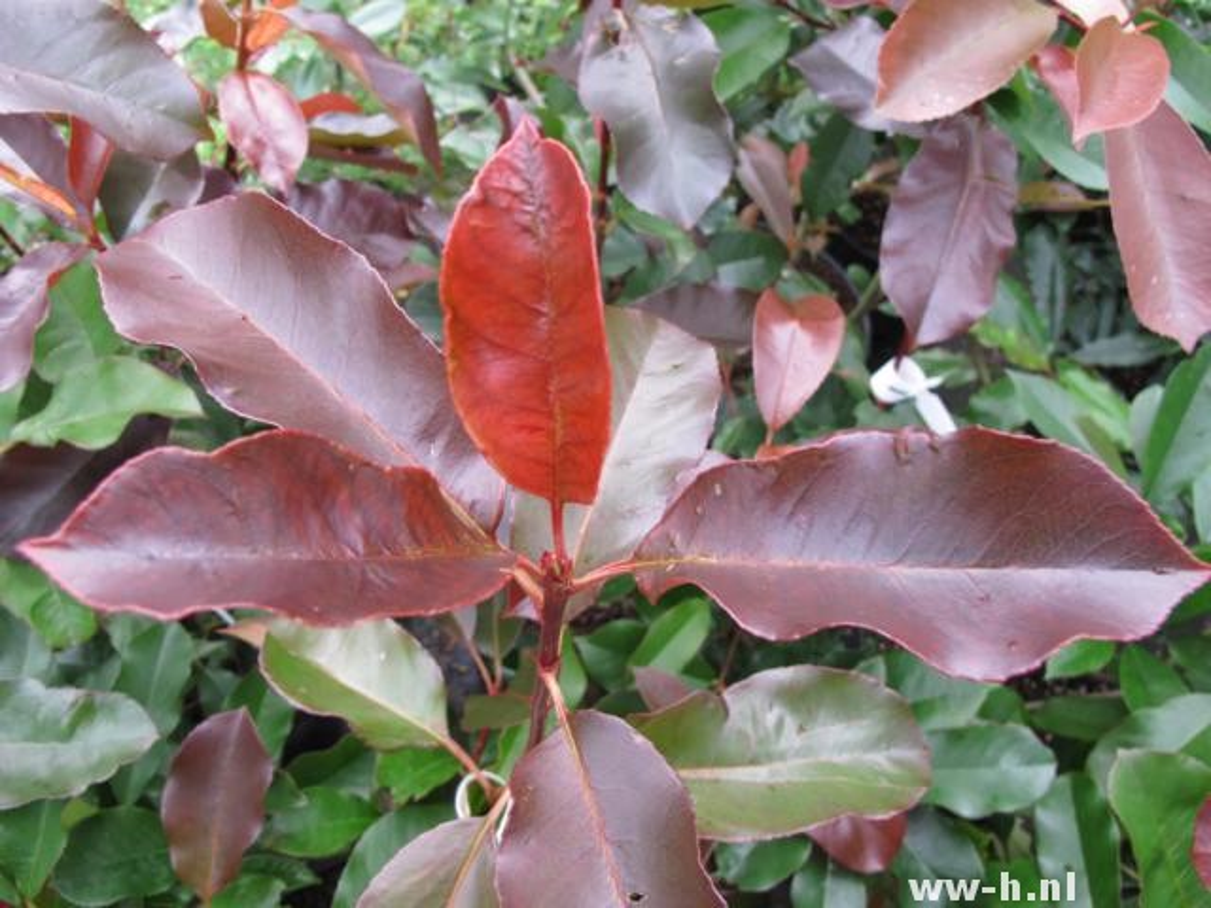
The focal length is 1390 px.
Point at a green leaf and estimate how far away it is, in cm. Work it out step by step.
Pixel: (791, 753)
Endpoints: (663, 753), (924, 750)
Size in pixels = sqrt((924 - 663)**2 + (753 - 750)**2) = 261 px
True size ~ 6.3 cm
Distance from the camera = focal length * true size / size in pixels = 1390 * 6.3 / 261 = 33.6 cm
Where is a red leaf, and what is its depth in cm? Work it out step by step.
Pixel: (926, 549)
Endpoints: (653, 532), (1210, 572)
Size in pixels = sqrt((1210 - 653)**2 + (572 - 532)**2) = 558 px
True size ~ 10.0 cm
Distance from the camera = focal length * true size / size in pixels = 1390 * 10.0 / 558 = 24.9 cm
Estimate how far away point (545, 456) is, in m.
0.243
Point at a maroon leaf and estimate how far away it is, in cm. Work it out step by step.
Pixel: (273, 538)
Endpoints: (23, 545), (511, 557)
Size in pixels = sqrt((511 - 23)**2 + (557 - 545)**2) = 488 px
True size ~ 7.9 cm
Distance from the camera = focal length * true size / size in pixels = 1390 * 7.9 / 488 = 22.5 cm
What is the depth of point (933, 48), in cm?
32.9
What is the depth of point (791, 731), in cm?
33.9
